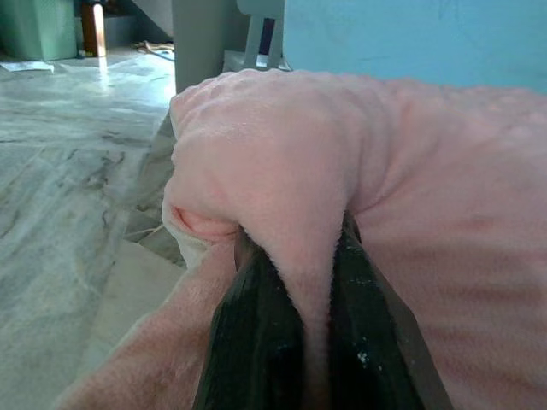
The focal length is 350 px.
Operator: distance camera the surface at (202,128)
(in millimetres)
Robot: The surface at (202,128) sits about 102 mm away.
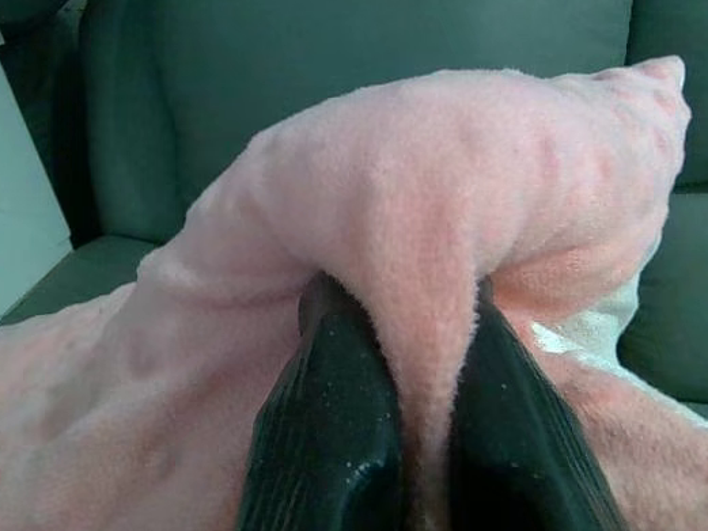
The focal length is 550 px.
Operator: distance camera the surface at (450,307)
(in millimetres)
Robot: The surface at (450,307) sits about 67 mm away.
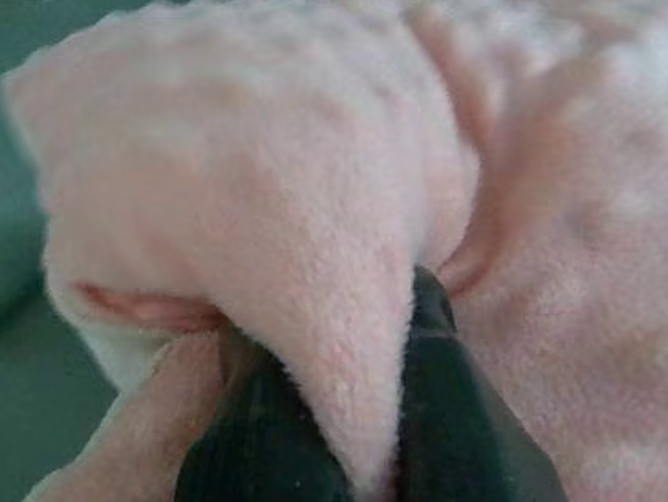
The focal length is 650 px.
Operator: distance camera the surface at (441,103)
(in millimetres)
Robot: The surface at (441,103) sits about 118 mm away.
